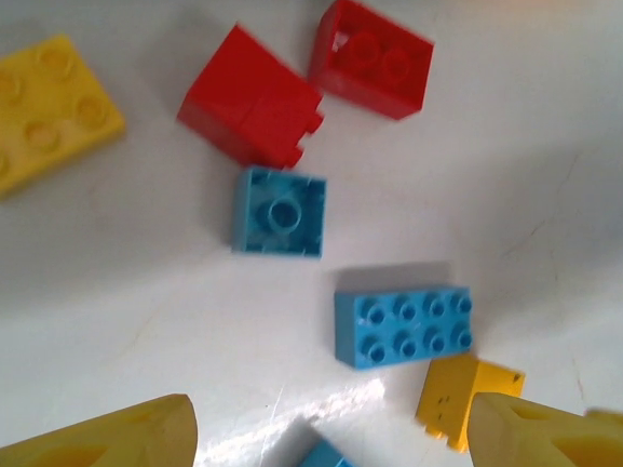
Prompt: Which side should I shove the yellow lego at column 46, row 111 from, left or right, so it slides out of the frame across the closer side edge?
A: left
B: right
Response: B

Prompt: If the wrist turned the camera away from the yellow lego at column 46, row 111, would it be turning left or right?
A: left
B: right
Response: B

